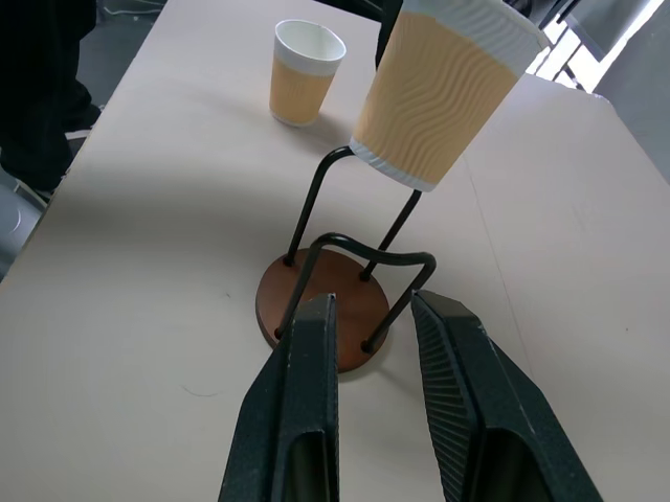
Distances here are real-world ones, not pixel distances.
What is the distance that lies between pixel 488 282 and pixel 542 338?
6.8cm

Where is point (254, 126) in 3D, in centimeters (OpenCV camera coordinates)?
(-7.5, -12.7, 41.5)

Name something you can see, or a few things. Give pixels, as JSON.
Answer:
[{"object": "holder", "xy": [319, 288]}]

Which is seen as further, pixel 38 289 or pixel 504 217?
pixel 504 217

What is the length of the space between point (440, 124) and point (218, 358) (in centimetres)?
19.5

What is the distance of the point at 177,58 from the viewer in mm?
437

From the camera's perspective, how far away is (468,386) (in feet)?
0.216

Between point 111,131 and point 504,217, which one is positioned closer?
point 111,131

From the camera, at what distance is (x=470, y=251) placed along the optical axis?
0.408m

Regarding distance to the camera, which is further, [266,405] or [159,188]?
[159,188]

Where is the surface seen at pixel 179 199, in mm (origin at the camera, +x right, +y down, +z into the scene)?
(-121, -42, 332)

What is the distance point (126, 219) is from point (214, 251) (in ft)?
0.228

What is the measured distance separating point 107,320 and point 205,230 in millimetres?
97

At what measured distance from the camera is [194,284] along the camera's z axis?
0.292 meters

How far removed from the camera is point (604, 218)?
1.751 feet

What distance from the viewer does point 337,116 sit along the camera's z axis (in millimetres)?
472

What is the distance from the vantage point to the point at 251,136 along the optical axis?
0.405 metres

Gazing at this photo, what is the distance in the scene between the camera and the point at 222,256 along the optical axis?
31.2 centimetres
